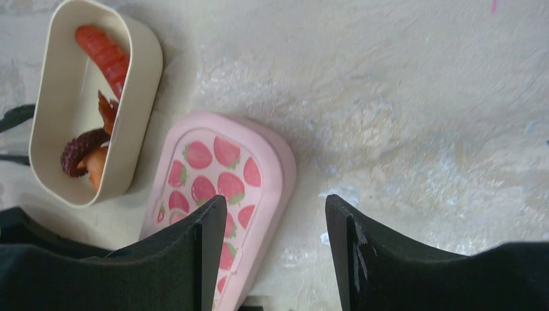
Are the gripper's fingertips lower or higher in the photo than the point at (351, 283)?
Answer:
In the photo, the gripper's fingertips appear higher than the point at (351, 283).
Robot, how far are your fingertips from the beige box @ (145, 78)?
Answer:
Around 182 mm to the beige box @ (145, 78).
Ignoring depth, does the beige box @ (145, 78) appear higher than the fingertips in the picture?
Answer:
Yes.
